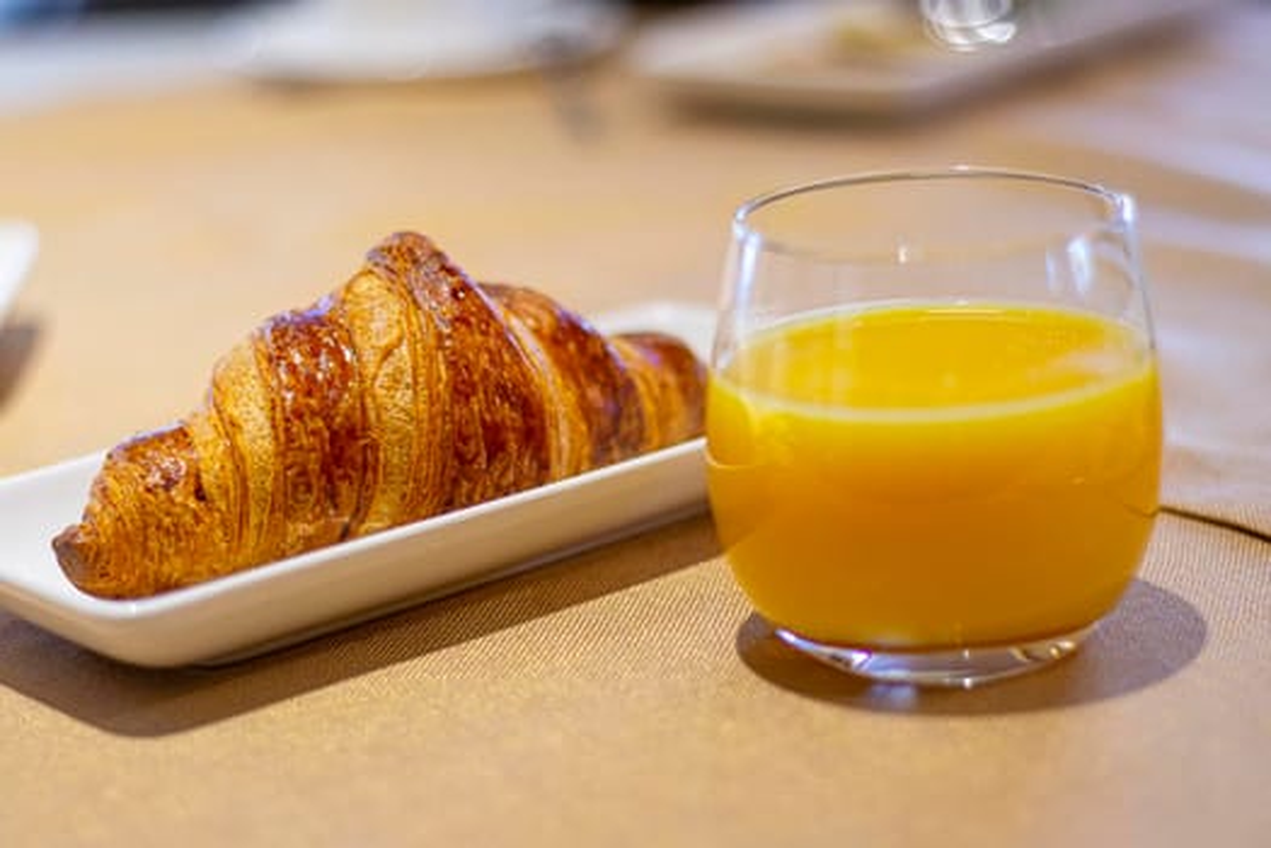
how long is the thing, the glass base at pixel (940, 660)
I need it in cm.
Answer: 5.5
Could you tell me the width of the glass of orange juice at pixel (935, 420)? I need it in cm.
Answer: 8.1
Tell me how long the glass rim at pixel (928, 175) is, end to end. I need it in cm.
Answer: 7.2
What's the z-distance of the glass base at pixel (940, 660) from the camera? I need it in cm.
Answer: 52.2
